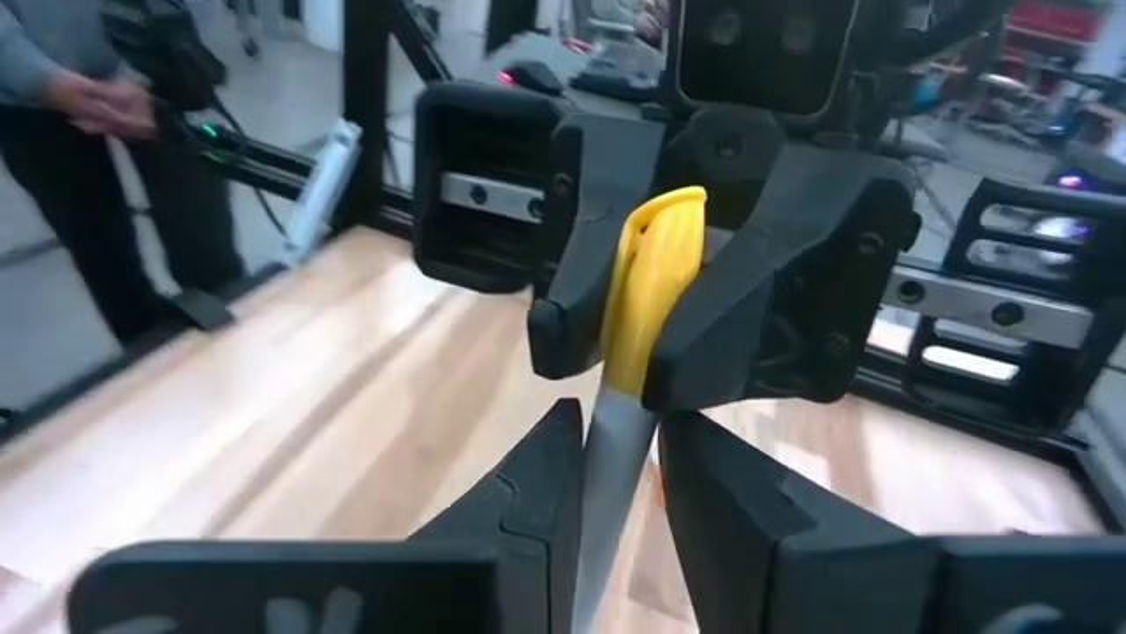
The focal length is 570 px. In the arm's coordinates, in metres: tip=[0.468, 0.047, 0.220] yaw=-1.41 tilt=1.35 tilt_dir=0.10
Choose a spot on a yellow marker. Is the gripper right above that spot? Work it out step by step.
Yellow marker: pixel (658, 261)
Going straight down, the gripper lands at: (619, 417)
Error right in the image ≈ 0.000 m
Error up in the image ≈ 0.011 m
Image right, in the arm's axes = (cos(yaw), sin(yaw)) = (cos(-1.41), sin(-1.41)) = (0.160, -0.987)
Image up, in the arm's axes = (-sin(yaw), cos(yaw)) = (0.987, 0.160)
Move = error right × image right + error up × image up = 0.000 × (0.160, -0.987) + 0.011 × (0.987, 0.160) = (0.011, 0.002) m
Target = tip + move = (0.468, 0.047) + (0.011, 0.002) = (0.479, 0.049) m
Distance to move = √(0.011² + 0.002²) = 0.011 m
Lined up (within 0.02 m)? 0.011 < 0.02, so yes
